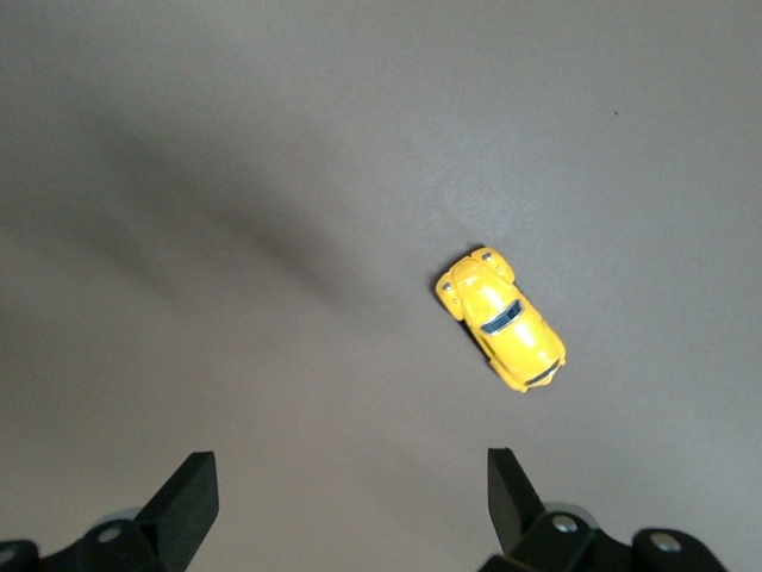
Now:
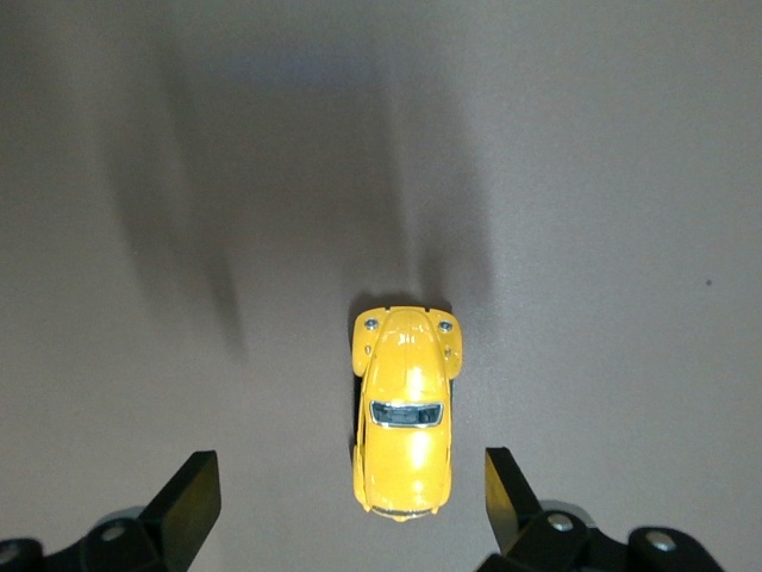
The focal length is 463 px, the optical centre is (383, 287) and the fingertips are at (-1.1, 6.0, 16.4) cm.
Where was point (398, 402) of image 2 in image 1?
[493, 316]
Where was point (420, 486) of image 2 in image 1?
[544, 353]
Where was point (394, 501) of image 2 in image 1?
[535, 371]
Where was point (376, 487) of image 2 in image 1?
[519, 371]
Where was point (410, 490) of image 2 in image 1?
[539, 359]
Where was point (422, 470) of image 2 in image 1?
[535, 343]
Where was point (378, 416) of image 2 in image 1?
[488, 331]
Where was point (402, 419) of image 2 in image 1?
[502, 323]
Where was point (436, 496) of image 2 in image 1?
[556, 352]
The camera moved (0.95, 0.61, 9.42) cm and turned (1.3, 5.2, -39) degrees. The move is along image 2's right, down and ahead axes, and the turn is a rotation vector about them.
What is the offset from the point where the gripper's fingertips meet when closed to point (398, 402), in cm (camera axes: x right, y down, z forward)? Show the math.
In image 1: (493, 316)
Lens distortion: small
Without the rotation = (493, 316) rotated by (-1.3, -5.2, 39) degrees = (407, 374)
Shift in y = 374 - 402 = -28 px
Pixels from centre = 374 - 287 = 87 px
Depth = (focal length * move down - pixels from centre * move ahead) / shift = (463 * 0.61 - 87 * 9.42) / (-28) = (282.43 - 819.54) / (-28) = -537.11 / (-28) = 19.2 cm
Right of the camera = (x - centre x) * depth / focal length = (398 - 383) * 19.2 / 463 = 0.6 cm
Down from the camera = (y - centre y) * depth / focal length = (402 - 287) * 19.2 / 463 = 4.8 cm
Offset = (right, down, depth) - fingertips = (0.6, 4.8, 19.2) - (-1.1, 6.0, 16.4) = (1.7, -1.2, 2.8) cm
Between the fingers? no
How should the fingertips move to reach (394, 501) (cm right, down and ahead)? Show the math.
In image 1: (535, 371)
Lens distortion: small
Without the rotation = (535, 371) rotated by (-1.3, -5.2, 39) degrees = (405, 442)
Shift in y = 442 - 501 = -59 px
Pixels from centre = 442 - 287 = 155 px
Depth = (focal length * move down - pixels from centre * move ahead) / shift = (463 * 0.61 - 155 * 9.42) / (-59) = (282.43 - 1460.1) / (-59) = -1177.67 / (-59) = 20.0 cm
Right of the camera = (x - centre x) * depth / focal length = (394 - 383) * 20.0 / 463 = 0.5 cm
Down from the camera = (y - centre y) * depth / focal length = (501 - 287) * 20.0 / 463 = 9.2 cm
Offset = (right, down, depth) - fingertips = (0.5, 9.2, 20.0) - (-1.1, 6.0, 16.4) = (1.6, 3.2, 3.6) cm
Between the fingers? no
